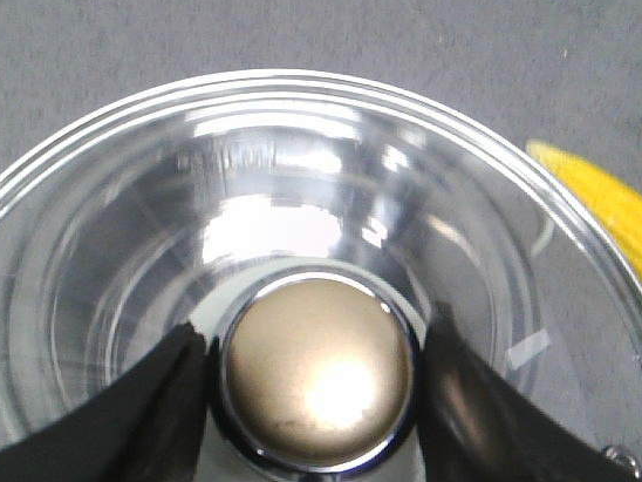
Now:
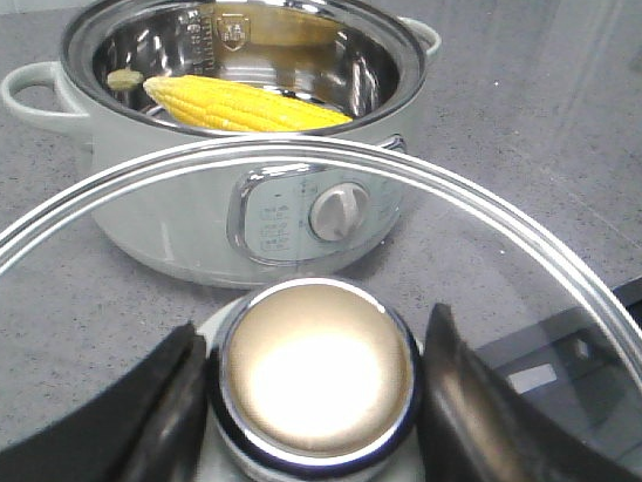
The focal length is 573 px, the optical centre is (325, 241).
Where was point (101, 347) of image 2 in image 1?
out of view
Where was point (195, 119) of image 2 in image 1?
hidden
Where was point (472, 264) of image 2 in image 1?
out of view
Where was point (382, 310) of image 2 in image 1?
moved
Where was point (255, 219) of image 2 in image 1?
out of view
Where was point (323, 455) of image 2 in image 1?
moved
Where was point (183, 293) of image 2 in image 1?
out of view
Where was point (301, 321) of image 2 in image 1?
moved
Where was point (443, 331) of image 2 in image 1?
on the gripper
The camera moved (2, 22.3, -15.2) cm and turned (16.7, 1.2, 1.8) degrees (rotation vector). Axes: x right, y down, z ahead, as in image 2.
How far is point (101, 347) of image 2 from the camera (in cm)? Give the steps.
Same point in image 1: out of view, so can't triangulate
Estimated depth ≈ 35.7 cm
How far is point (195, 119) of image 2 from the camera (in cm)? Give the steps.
Same point in image 1: hidden, so can't triangulate
Estimated depth ≈ 42.3 cm
